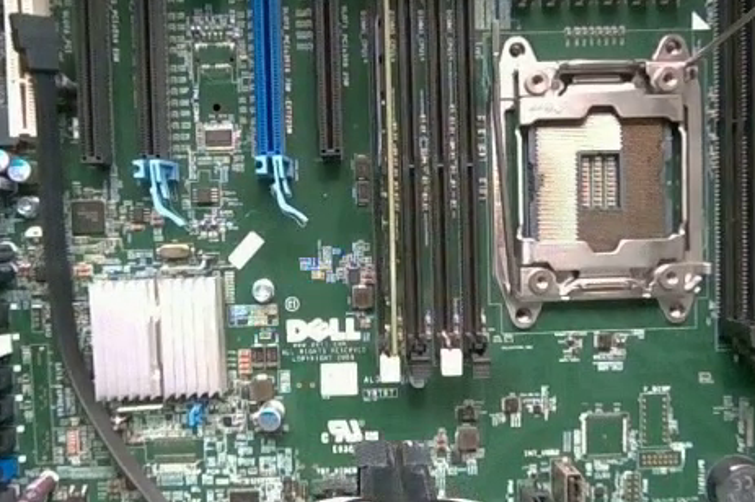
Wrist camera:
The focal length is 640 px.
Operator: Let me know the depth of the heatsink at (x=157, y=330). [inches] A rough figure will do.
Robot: 9 in
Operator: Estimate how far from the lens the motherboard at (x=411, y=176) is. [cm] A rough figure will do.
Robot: 23 cm
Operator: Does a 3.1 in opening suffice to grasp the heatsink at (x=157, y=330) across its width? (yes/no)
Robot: yes
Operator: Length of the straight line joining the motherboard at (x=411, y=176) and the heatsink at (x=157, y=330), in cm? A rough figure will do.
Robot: 10 cm
